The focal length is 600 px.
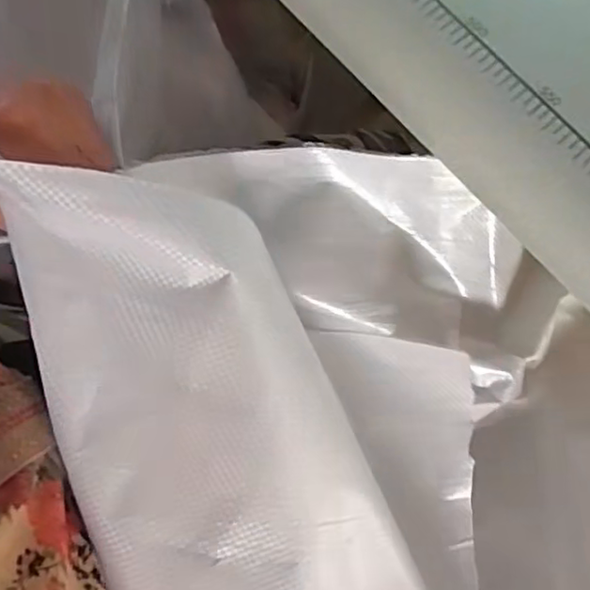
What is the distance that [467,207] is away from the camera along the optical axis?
329mm

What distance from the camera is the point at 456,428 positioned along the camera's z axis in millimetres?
325

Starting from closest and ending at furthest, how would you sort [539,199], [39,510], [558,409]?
1. [39,510]
2. [539,199]
3. [558,409]

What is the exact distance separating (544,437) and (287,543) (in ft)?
0.64

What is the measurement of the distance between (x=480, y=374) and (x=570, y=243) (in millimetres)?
103

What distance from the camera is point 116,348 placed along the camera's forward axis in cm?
25.3

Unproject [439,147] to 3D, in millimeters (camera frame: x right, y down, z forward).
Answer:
(76, -76, 307)

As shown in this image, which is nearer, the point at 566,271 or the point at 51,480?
the point at 51,480

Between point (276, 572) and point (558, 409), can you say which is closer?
point (276, 572)

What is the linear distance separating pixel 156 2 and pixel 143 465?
47.4 cm

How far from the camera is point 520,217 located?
0.937ft

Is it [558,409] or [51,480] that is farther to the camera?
[558,409]

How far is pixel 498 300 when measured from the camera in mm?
360

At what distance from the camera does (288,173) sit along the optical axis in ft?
1.04

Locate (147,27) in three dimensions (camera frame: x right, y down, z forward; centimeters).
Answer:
(-13.1, -24.5, 59.2)

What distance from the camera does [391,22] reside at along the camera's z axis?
0.30 m

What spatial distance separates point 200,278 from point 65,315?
59 millimetres

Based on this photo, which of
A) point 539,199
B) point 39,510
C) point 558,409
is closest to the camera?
point 39,510

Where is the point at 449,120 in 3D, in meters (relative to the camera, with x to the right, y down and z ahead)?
(0.079, -0.087, 0.297)

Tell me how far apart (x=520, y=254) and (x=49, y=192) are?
0.845 feet

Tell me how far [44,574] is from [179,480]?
5.5 centimetres

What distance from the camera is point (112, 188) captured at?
233 millimetres

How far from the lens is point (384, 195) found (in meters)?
0.33
